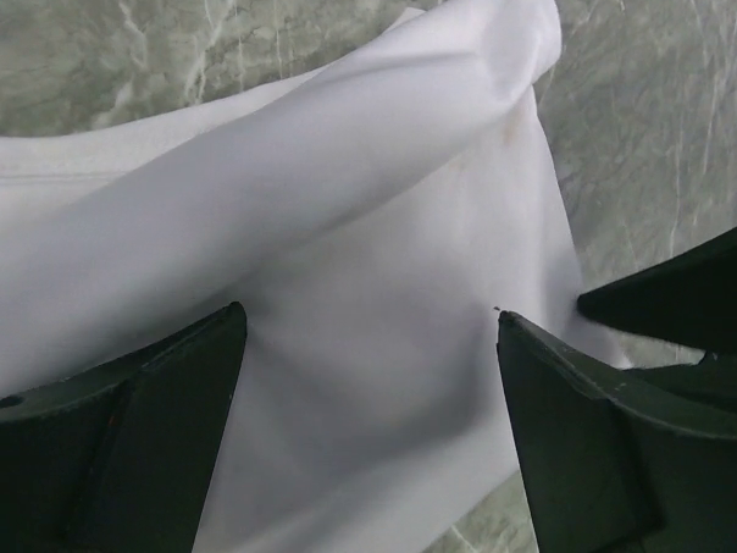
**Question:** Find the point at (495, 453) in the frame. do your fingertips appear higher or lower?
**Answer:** higher

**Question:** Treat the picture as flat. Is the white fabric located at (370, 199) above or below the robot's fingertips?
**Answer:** above

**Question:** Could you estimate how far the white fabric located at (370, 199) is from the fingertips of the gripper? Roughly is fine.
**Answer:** 4 cm

